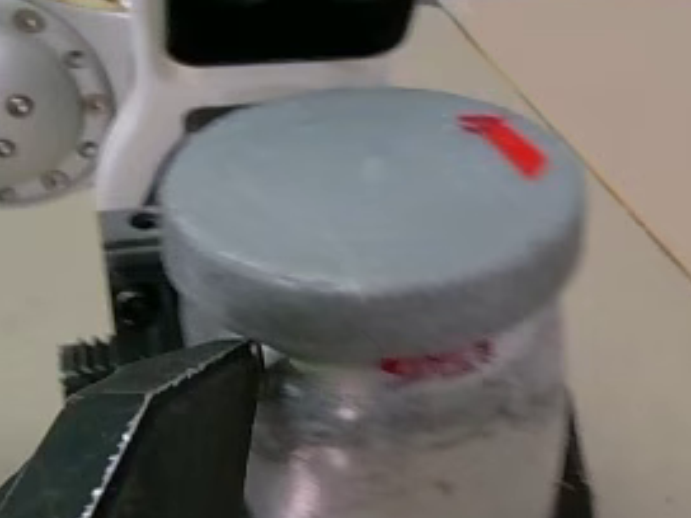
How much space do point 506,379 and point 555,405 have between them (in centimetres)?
1.5

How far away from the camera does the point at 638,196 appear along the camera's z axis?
520mm

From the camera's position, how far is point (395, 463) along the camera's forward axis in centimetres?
11.3

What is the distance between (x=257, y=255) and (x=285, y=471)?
2.7 centimetres

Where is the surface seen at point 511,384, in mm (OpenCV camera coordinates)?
(19, 15, 115)

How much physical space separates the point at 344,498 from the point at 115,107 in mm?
153

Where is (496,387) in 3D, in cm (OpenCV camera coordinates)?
(1.7, 1.5, 11.3)

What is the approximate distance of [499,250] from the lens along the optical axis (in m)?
0.105

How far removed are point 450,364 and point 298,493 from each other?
0.081ft

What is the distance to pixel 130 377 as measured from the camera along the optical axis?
3.34 inches

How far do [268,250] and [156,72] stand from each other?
0.075 metres

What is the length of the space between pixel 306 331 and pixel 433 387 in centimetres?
1.5

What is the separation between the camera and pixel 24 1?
0.744ft

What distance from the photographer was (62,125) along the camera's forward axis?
0.240m

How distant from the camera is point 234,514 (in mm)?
91

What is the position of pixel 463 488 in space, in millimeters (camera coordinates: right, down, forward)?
(14, 27, 118)

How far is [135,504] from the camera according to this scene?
0.231 feet

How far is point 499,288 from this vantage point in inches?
4.13
